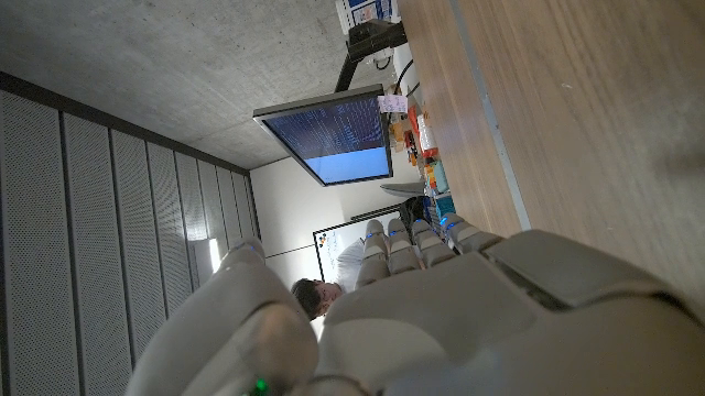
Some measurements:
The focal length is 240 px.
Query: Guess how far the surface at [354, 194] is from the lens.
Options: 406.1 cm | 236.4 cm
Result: 236.4 cm
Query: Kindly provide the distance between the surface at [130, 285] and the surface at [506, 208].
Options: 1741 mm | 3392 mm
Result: 1741 mm
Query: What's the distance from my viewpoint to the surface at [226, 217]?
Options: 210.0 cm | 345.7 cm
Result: 210.0 cm
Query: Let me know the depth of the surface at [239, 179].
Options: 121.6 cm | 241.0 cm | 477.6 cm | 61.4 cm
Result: 241.0 cm
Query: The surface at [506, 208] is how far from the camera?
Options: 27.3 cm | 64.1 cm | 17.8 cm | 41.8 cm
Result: 27.3 cm
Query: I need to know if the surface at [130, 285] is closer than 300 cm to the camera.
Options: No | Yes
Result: Yes
